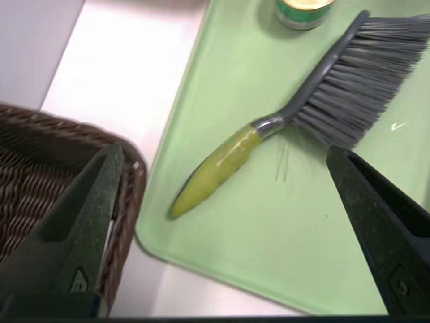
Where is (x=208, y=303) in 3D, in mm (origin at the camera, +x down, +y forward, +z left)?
(141, 286, 7)

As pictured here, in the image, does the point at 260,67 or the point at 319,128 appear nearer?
the point at 319,128

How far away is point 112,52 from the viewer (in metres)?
0.347

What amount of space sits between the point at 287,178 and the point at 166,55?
0.641 ft

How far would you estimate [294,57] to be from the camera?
12.49 inches

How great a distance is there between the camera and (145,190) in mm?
307

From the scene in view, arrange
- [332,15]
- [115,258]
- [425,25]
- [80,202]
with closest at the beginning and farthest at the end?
[80,202]
[115,258]
[425,25]
[332,15]

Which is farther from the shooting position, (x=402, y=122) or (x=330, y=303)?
(x=402, y=122)

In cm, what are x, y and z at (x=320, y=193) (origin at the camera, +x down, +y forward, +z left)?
(3.2, 28.9, -10.3)

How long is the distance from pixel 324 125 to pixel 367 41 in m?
0.085

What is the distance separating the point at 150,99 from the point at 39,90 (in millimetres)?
137

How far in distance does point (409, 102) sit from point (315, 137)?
0.107m

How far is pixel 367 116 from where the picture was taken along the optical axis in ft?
0.840

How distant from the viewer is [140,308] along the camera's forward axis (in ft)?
0.957

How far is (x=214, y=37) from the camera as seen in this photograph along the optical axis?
13.09 inches

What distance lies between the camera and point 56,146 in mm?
248

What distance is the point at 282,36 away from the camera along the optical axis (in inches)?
12.72
